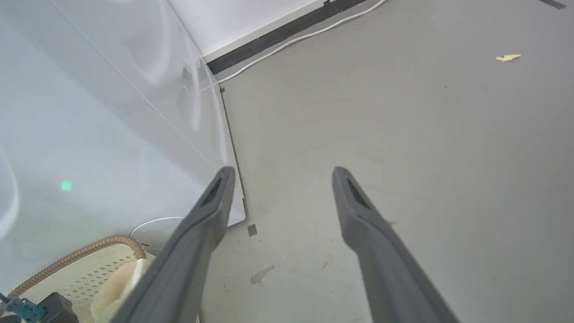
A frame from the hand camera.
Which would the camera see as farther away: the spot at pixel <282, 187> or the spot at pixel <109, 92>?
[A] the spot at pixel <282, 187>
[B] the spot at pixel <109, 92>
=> [A] the spot at pixel <282, 187>
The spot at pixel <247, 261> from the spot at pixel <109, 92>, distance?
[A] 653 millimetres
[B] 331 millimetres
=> [B] 331 millimetres
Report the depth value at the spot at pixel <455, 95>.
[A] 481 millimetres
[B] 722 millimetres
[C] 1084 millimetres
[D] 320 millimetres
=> [A] 481 millimetres
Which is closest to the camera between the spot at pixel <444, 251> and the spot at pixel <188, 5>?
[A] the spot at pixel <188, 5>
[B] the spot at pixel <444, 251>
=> [B] the spot at pixel <444, 251>
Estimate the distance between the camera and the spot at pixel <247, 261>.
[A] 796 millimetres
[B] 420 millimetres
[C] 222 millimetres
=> [B] 420 millimetres
